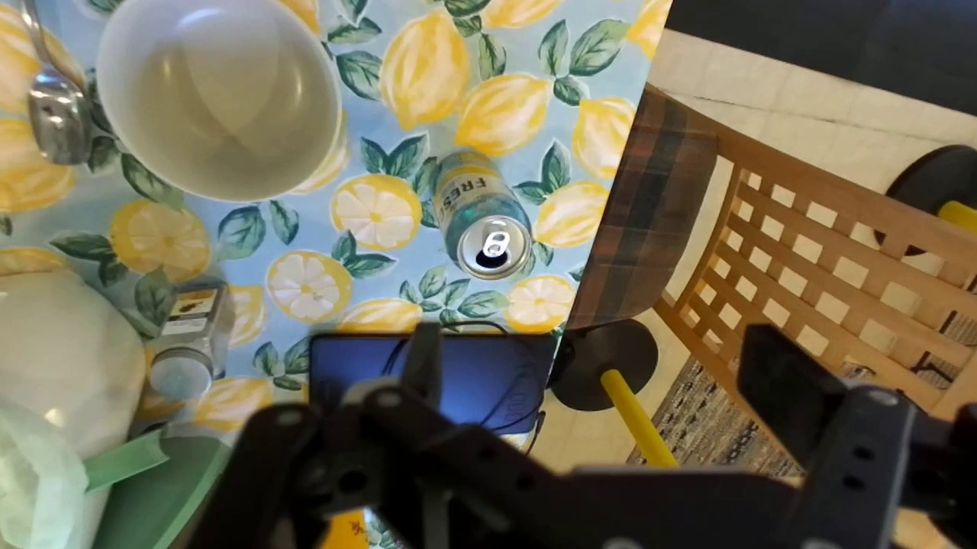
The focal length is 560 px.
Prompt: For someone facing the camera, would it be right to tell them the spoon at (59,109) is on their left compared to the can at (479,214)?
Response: no

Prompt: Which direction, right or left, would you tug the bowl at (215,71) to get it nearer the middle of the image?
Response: right

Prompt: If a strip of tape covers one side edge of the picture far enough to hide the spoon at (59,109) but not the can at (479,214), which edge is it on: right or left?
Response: left

